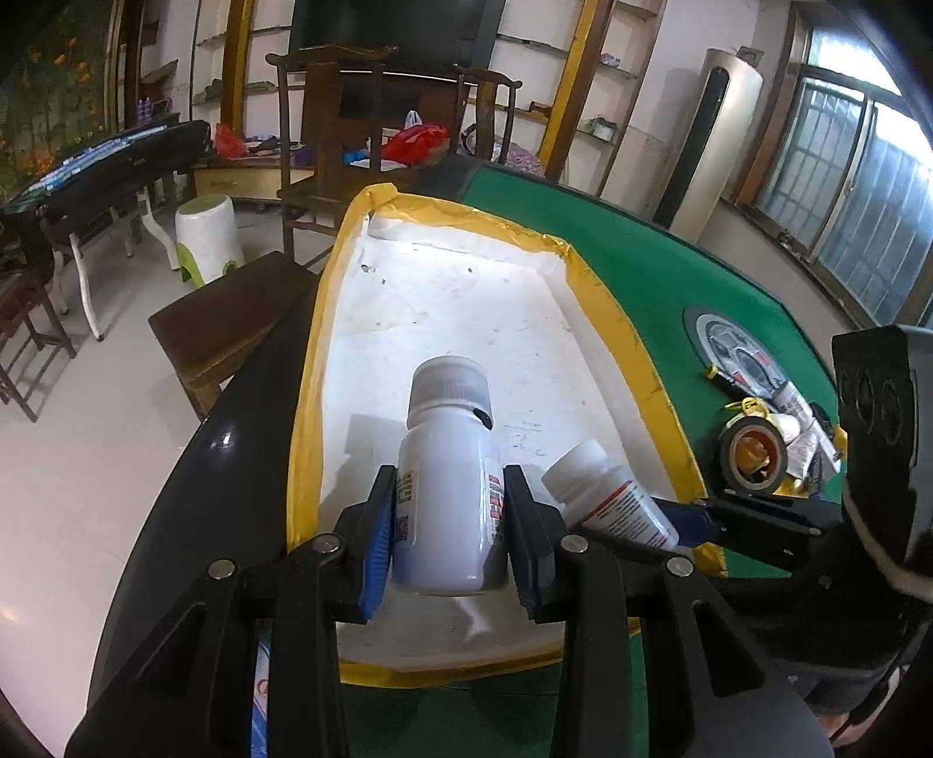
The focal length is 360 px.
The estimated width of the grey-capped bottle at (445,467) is 1.2 in.
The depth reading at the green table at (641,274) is 14.6 in.
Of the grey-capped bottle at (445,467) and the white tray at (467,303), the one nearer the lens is the grey-capped bottle.
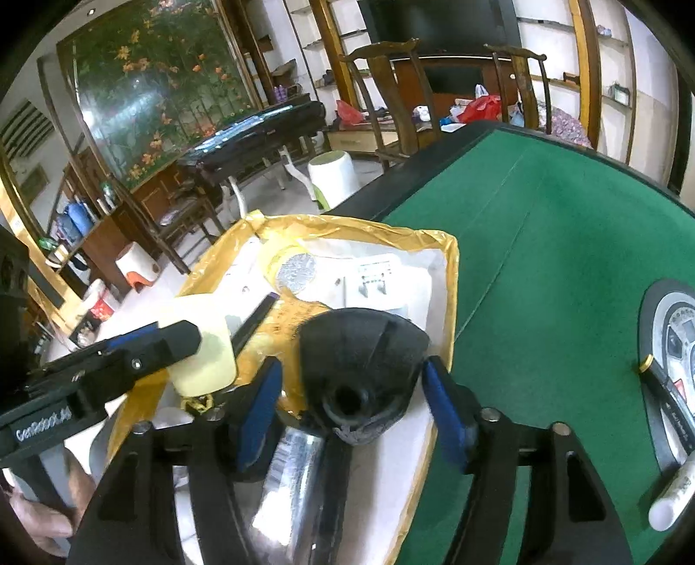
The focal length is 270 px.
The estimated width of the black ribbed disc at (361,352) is 2.0 in.
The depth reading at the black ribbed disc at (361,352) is 4.3 in.
